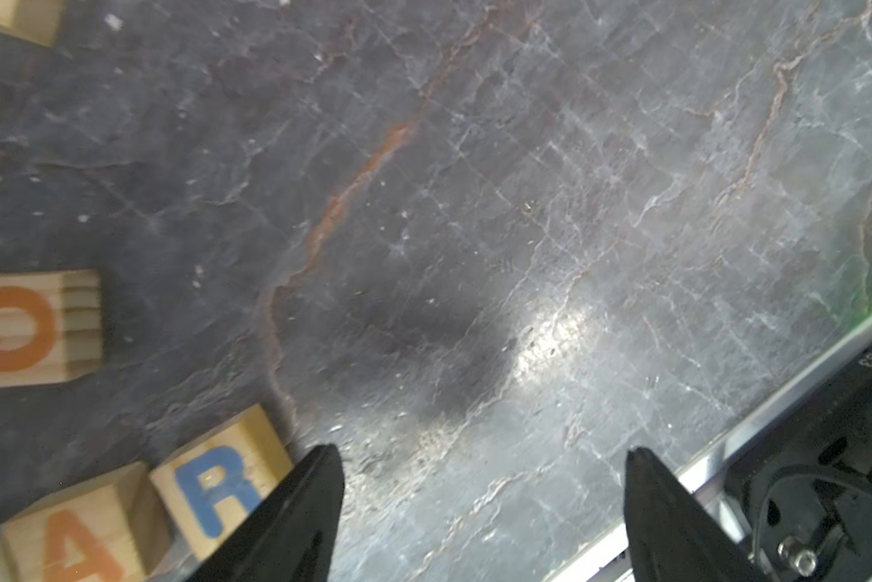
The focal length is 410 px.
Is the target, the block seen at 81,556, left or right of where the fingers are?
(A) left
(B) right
(A)
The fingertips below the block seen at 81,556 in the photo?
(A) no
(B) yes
(A)
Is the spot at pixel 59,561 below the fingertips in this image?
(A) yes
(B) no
(A)
